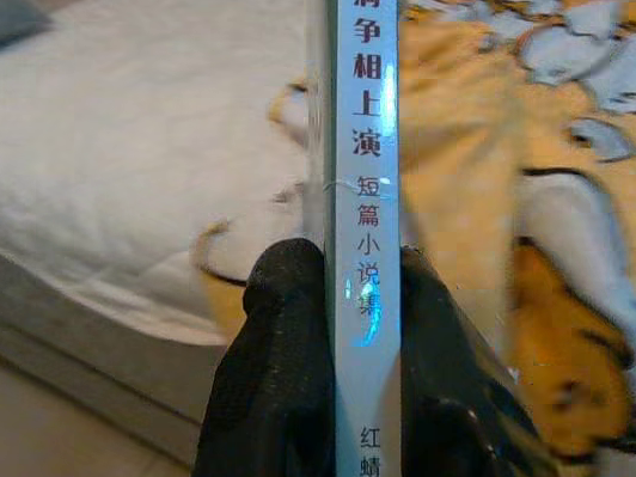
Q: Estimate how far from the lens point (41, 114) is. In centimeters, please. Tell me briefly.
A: Approximately 64.8cm.
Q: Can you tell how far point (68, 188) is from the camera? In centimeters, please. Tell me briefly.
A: 53.4cm from the camera.
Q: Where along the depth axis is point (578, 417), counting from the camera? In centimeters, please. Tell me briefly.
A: Depth: 26.7cm.
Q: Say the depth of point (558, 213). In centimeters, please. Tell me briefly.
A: Its depth is about 29.3cm.
